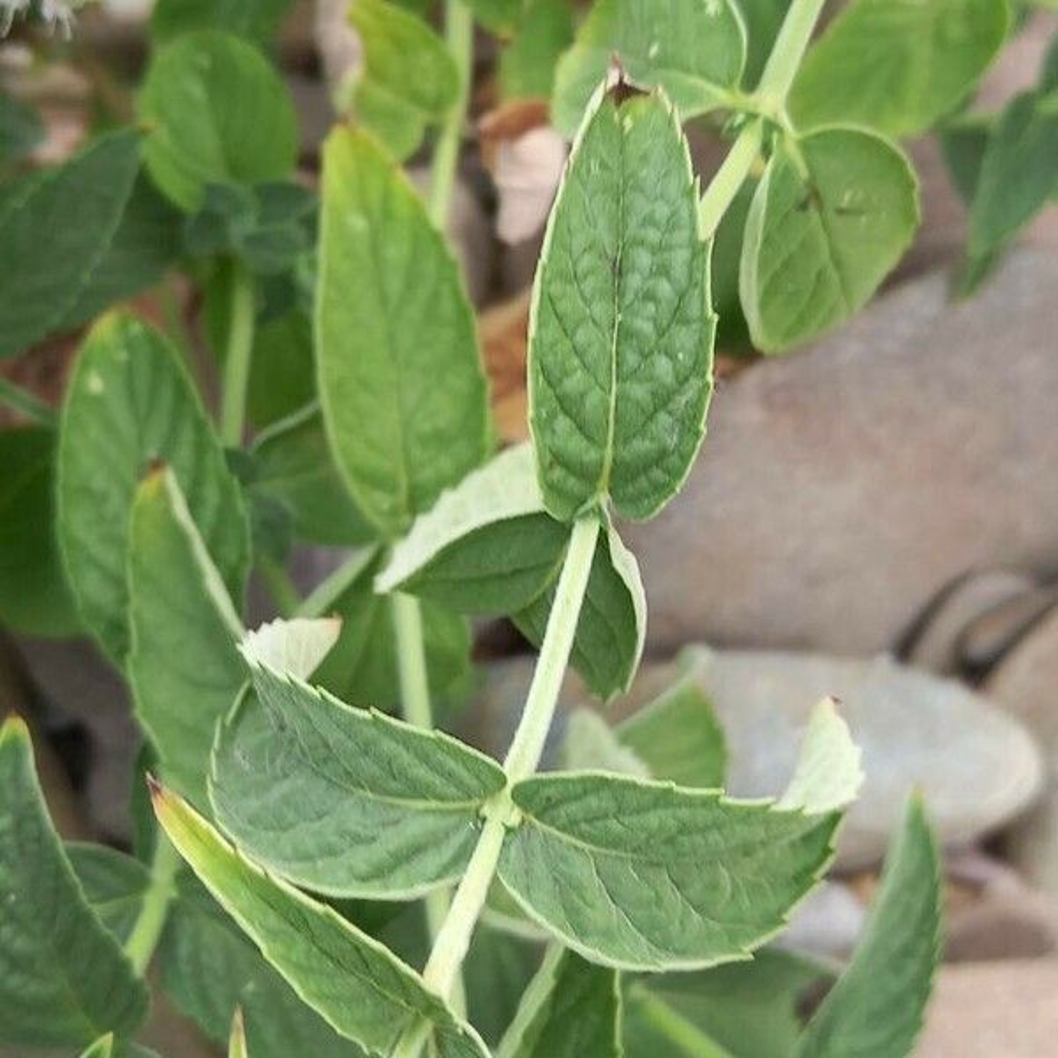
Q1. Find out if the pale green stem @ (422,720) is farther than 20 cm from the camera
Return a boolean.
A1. True

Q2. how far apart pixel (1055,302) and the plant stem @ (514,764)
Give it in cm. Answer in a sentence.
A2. My estimate is 18.9 cm.

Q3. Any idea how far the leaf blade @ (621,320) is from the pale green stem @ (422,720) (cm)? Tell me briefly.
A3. Roughly 8.0 cm.

